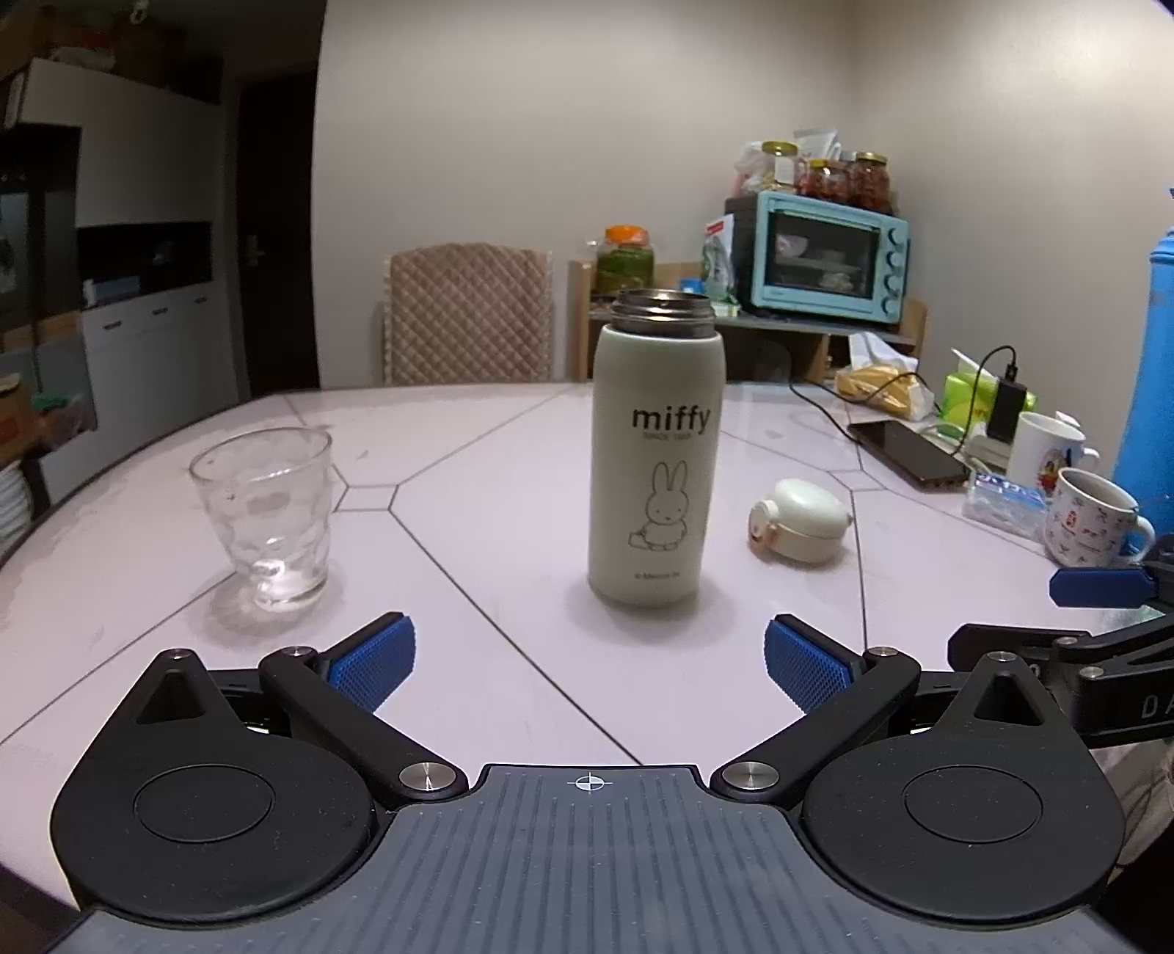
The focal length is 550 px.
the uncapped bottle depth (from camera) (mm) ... 261
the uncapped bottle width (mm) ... 64
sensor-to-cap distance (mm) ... 338
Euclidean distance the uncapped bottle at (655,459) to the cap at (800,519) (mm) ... 135
